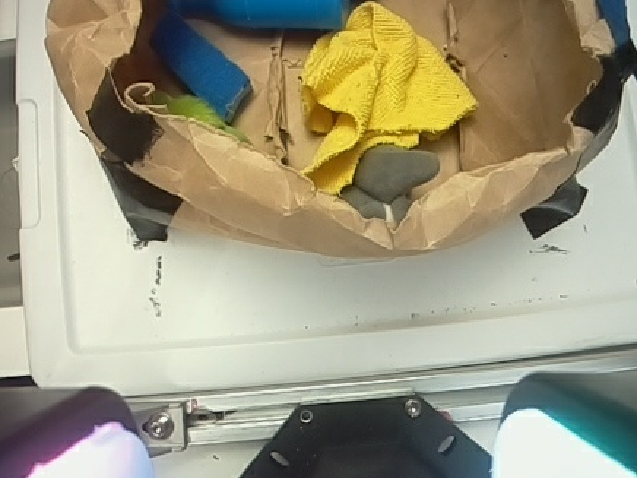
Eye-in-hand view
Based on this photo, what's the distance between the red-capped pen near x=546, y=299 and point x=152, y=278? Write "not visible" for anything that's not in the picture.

not visible

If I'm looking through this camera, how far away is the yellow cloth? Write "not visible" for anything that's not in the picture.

Around 0.262 meters.

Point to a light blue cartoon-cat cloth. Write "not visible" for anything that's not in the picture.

not visible

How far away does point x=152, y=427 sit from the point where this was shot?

Around 0.268 meters.

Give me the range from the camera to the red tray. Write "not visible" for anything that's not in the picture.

not visible

